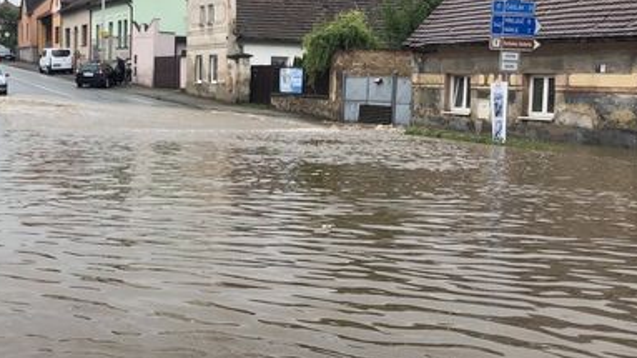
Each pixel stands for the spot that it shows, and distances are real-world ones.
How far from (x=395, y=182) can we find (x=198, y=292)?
27.0 ft

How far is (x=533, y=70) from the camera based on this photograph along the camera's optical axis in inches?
1094

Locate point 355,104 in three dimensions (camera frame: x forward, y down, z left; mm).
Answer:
(38440, -2866, -1386)

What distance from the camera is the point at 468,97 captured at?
31289mm

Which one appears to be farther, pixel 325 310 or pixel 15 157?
pixel 15 157

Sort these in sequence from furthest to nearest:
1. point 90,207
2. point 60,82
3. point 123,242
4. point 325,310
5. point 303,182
point 60,82
point 303,182
point 90,207
point 123,242
point 325,310

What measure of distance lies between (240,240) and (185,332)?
130 inches

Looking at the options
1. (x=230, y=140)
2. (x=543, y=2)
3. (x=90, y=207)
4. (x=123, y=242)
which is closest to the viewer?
(x=123, y=242)

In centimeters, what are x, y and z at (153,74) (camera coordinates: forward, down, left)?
(5895, -624, 980)

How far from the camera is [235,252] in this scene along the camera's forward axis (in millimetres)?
8391

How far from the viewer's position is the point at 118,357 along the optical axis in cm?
519

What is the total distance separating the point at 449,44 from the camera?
30599mm

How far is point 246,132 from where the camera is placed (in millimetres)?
26755

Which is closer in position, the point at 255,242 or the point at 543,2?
the point at 255,242

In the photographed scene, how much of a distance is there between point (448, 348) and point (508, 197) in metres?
7.88

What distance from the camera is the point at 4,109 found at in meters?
32.4

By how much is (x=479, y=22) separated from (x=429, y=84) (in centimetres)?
312

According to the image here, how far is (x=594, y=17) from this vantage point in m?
26.0

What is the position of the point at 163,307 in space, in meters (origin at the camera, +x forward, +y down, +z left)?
(6.29, 0.81, 0.98)

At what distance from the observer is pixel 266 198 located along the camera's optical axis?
12.2 m

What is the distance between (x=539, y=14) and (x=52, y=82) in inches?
1487

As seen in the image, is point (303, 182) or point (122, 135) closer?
point (303, 182)

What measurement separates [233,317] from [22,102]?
33.1m
